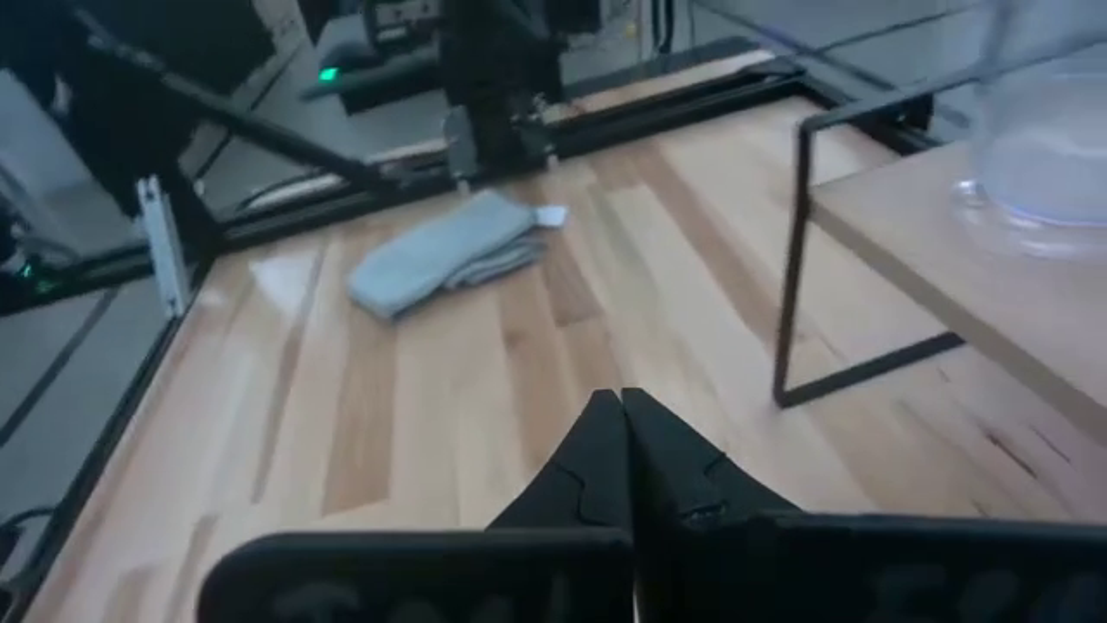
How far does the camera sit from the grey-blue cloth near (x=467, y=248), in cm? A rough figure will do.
52
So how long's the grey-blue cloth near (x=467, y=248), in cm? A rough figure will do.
19
